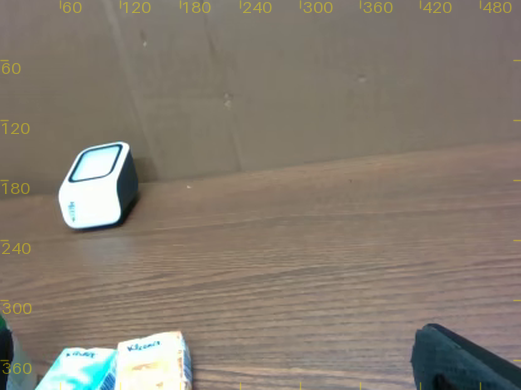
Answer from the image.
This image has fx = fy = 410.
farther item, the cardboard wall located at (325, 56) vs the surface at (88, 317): The cardboard wall located at (325, 56).
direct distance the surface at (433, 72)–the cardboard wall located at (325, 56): 5 inches.
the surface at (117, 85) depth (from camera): 24 inches.
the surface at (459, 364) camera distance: 3 inches.
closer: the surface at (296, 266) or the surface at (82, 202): The surface at (296, 266).
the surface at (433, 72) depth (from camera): 21 inches.
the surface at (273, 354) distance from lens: 13 inches.
